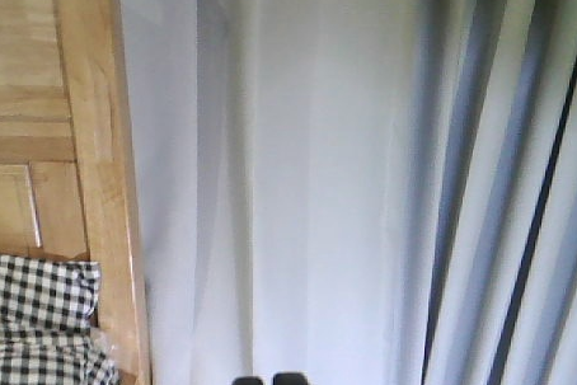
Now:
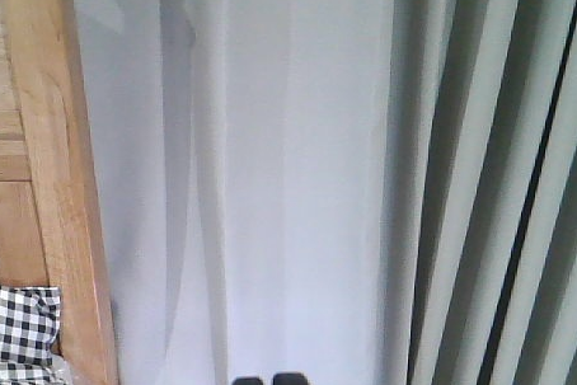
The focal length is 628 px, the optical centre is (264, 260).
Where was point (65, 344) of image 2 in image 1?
[102, 316]
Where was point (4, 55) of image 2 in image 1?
[55, 43]
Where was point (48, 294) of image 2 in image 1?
[88, 268]
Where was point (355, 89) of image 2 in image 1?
[379, 80]
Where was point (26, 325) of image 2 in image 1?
[67, 297]
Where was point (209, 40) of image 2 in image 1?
[242, 31]
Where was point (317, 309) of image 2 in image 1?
[338, 290]
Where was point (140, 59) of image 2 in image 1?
[177, 49]
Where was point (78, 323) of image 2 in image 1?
[114, 296]
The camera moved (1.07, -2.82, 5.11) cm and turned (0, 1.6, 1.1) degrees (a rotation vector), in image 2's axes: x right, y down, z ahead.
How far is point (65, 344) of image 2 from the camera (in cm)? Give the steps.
Match in image 1: (102, 316)
Lens distortion: small
With the camera's turn undone = (102, 316) rotated by (0, -1.6, -1.1) degrees = (84, 320)
Parallax in y = 320 - 344 = -24 px
Pixels from centre = 320 - 260 = 60 px
Depth = (focal length × move down - pixels from centre × move ahead) / parallax = (628 × (-2.82) - 60 × 5.11) / (-24) = (-1770.96 - 306.6) / (-24) = -2077.56 / (-24) = 86.6 cm
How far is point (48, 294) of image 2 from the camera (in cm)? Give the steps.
Match in image 1: (88, 268)
Lens distortion: small
With the camera's turn undone = (88, 268) rotated by (0, -1.6, -1.1) degrees = (69, 272)
Parallax in y = 272 - 294 = -22 px
Pixels from centre = 272 - 260 = 12 px
Depth = (focal length × move down - pixels from centre × move ahead) / parallax = (628 × (-2.82) - 12 × 5.11) / (-22) = (-1770.96 - 61.32) / (-22) = -1832.28 / (-22) = 83.3 cm
